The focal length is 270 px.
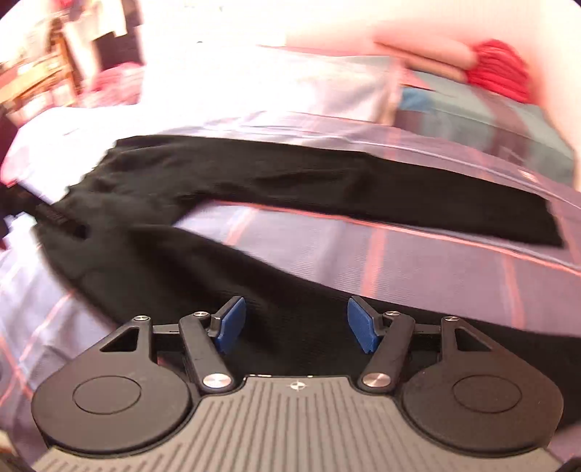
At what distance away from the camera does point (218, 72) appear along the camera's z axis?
887 millimetres

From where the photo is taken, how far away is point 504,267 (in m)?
0.24

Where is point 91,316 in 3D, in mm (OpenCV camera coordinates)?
(-211, 81, 210)

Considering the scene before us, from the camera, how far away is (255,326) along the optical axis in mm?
201

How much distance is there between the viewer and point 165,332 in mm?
82

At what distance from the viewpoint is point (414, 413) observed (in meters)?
0.04

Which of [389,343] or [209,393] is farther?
[389,343]

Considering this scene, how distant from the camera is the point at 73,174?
405mm

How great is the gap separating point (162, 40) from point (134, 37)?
0.27 metres

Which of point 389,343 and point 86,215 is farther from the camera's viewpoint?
point 86,215

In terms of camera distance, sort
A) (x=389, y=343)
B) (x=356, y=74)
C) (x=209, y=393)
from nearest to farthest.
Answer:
(x=209, y=393), (x=389, y=343), (x=356, y=74)

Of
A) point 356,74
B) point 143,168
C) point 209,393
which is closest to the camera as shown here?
point 209,393

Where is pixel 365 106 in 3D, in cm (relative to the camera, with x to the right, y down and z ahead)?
(21.4, -41.1, 76.8)

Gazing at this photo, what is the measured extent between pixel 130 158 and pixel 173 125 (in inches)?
5.03

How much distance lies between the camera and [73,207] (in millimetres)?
326

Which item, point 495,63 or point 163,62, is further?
point 163,62

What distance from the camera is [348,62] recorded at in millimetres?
870

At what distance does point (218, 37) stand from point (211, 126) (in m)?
1.49

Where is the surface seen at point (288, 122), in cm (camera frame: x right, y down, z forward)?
(-1.6, -20.7, 46.4)

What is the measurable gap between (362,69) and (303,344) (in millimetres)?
927

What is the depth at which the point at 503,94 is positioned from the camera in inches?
32.94

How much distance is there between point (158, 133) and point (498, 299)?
23.63 inches

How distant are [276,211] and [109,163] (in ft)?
1.12
